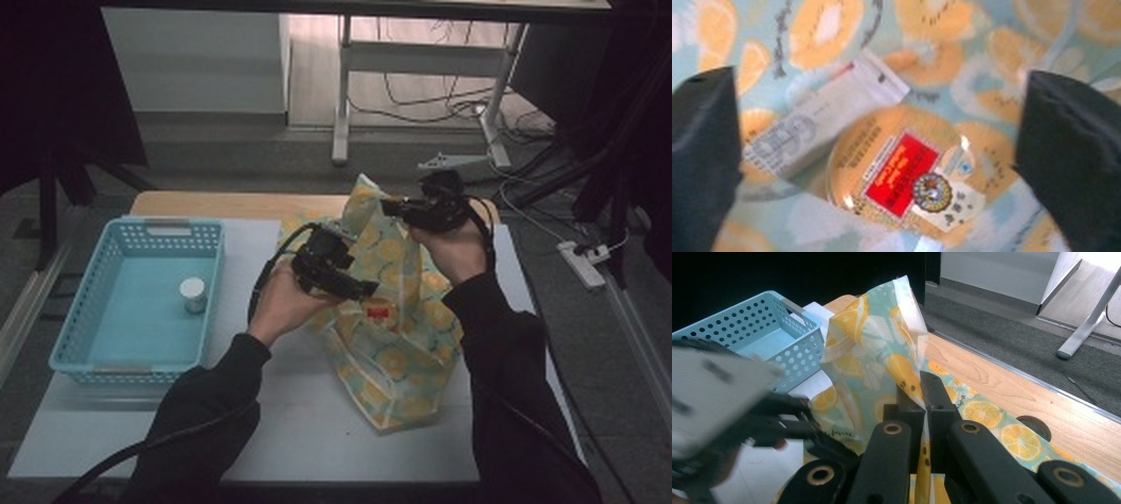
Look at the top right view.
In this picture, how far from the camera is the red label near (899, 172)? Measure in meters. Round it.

0.20 meters.

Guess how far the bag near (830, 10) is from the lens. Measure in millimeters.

215 millimeters.

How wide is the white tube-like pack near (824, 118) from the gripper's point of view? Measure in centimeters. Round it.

3 centimeters.

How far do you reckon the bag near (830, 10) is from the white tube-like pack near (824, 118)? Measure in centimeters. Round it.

5 centimeters.

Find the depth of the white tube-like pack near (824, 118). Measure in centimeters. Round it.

21 centimeters.

